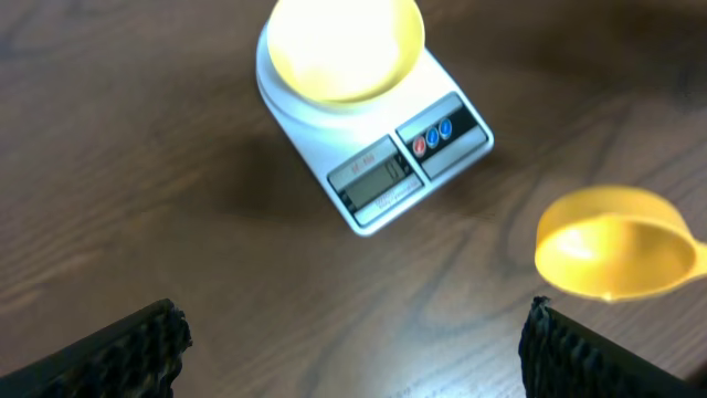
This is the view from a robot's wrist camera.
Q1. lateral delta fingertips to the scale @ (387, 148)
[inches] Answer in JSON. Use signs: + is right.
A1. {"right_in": 1.1}

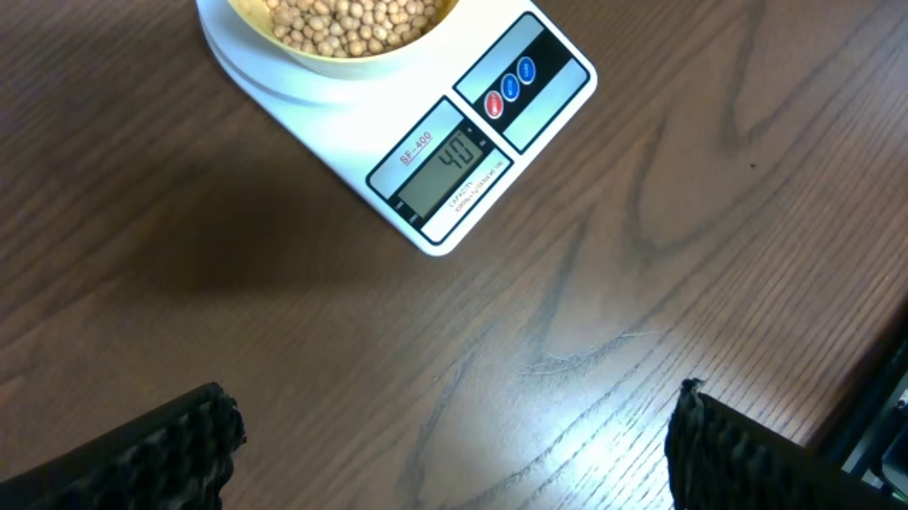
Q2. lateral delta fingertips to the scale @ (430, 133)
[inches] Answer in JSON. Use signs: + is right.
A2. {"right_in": -0.6}

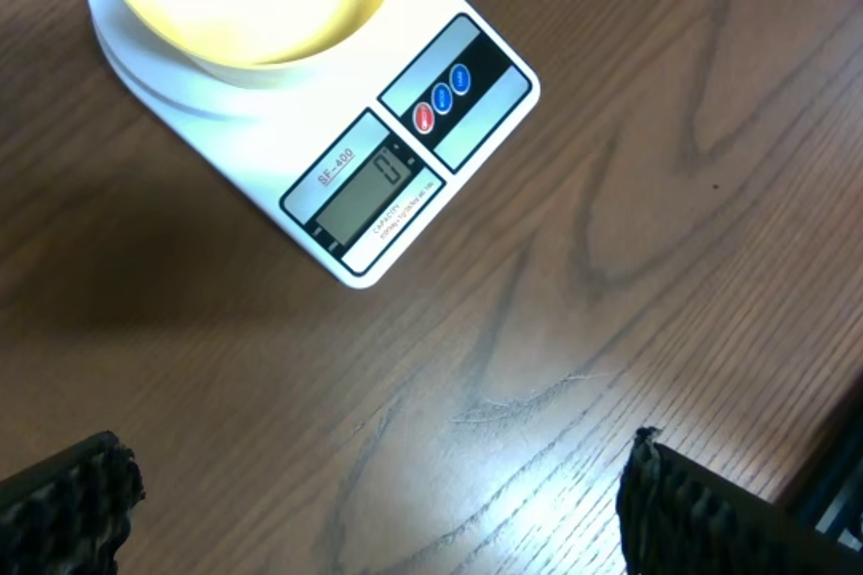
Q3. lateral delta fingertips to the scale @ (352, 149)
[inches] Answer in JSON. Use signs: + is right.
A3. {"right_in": -0.6}

